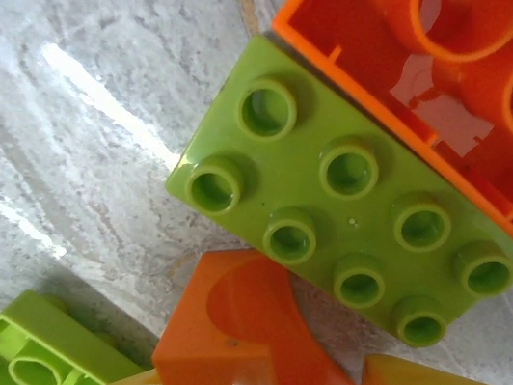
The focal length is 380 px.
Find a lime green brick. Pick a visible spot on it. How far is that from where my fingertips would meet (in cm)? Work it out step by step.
Where the fingertips would meet: at (283, 374), depth: about 9.3 cm
Lime green brick: at (284, 164), depth: about 6.1 cm
Ahead = object depth - fingertip depth = 6.1 - 9.3 = -3.2 cm
Right of the fingertips: about 0.0 cm
Down from the fingertips: about -4.6 cm
Total distance = sqrt(ahead^2 + right^2 + down^2) = sqrt((-3.2)^2 + 0.0^2 + (-4.6)^2) = 5.6 cm
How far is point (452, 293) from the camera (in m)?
0.071
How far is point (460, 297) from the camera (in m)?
0.072
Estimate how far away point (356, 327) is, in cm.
9.3
